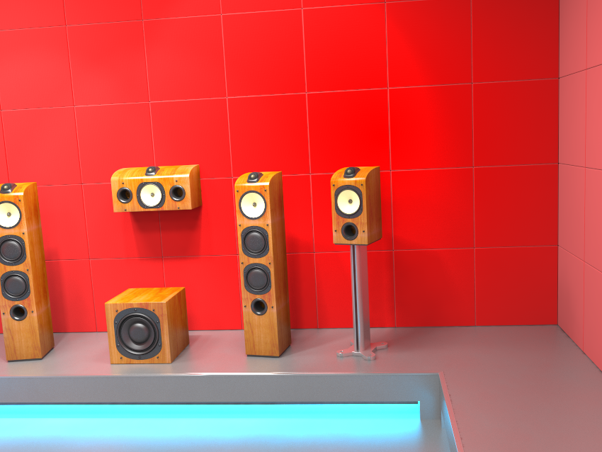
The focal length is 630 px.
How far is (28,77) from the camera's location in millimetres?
4071

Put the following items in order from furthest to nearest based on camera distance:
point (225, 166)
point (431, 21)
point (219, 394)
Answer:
point (225, 166) > point (431, 21) > point (219, 394)

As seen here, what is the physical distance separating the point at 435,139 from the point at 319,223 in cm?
88

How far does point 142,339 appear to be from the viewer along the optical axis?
357 centimetres

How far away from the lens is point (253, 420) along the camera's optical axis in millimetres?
3351

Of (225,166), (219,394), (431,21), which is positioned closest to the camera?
(219,394)

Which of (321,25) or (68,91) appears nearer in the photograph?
(321,25)

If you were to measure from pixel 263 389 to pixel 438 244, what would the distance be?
1409 millimetres

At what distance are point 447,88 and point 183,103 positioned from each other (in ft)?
5.37

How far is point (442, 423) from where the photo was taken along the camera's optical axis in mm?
3131

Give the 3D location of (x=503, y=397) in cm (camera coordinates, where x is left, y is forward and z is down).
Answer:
(-93, 286, 79)

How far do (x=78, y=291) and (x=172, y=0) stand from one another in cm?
199

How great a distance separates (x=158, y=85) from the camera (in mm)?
3973

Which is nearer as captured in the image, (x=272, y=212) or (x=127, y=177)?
(x=272, y=212)

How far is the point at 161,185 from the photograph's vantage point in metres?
3.82

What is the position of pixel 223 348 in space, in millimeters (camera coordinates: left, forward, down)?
(466, 3784, 734)

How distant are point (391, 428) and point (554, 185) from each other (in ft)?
5.78

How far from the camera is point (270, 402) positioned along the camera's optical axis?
3.55 meters

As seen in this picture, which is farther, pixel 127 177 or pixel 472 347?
pixel 127 177

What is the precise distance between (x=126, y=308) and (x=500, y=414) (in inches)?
81.2

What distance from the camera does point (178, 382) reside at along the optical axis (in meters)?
3.38

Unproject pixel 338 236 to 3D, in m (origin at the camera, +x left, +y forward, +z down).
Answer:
(-0.20, 3.43, 0.06)

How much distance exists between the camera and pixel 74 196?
13.6ft
